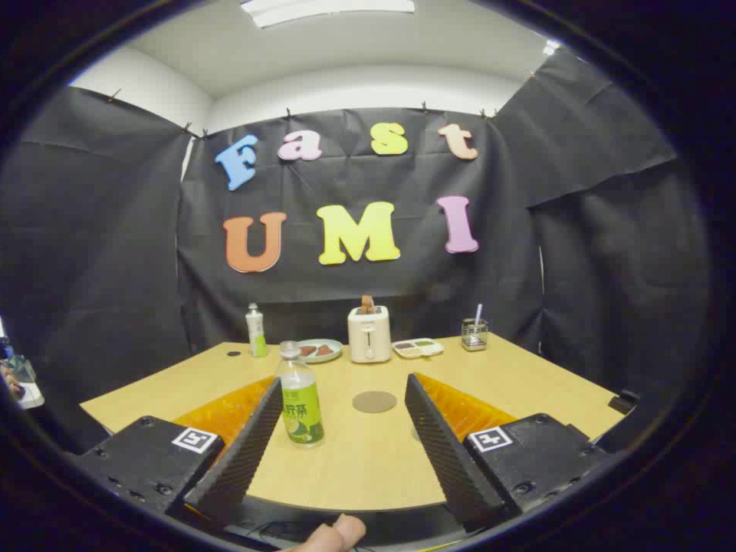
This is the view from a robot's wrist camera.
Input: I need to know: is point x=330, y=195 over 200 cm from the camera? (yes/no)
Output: No
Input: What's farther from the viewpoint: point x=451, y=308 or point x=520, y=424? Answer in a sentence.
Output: My answer is point x=451, y=308.
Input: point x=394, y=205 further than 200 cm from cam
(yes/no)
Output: No
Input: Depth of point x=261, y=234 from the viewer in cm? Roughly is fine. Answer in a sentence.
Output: Point x=261, y=234 sits about 103 cm away.
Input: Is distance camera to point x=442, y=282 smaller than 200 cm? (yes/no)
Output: Yes
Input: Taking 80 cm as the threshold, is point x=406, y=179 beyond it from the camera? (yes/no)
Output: Yes
